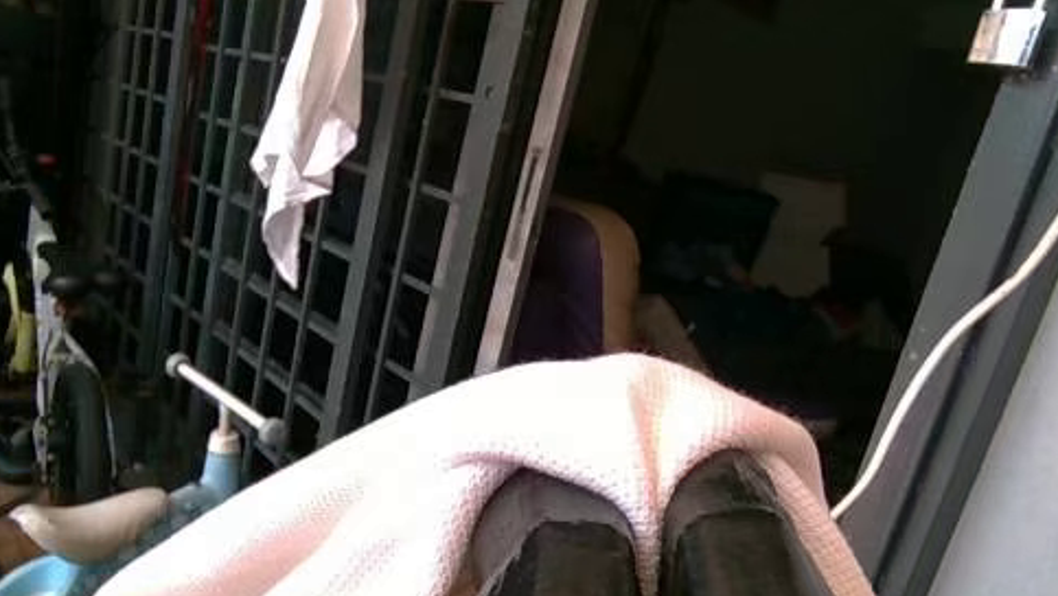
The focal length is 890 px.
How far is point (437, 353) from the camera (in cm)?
126.2
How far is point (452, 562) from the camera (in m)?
0.087
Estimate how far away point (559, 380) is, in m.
0.092
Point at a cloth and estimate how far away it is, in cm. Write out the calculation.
Position in the image: (309, 125)
Edges: (279, 90), (359, 100)
Span in the image = √((359 − 279)² + (100 − 90)²) = 81 px
Physical span ≈ 11.2 cm
Depth = focal length × physical span / span in the image = 890 × 11.2 / 81 = 123.1 cm
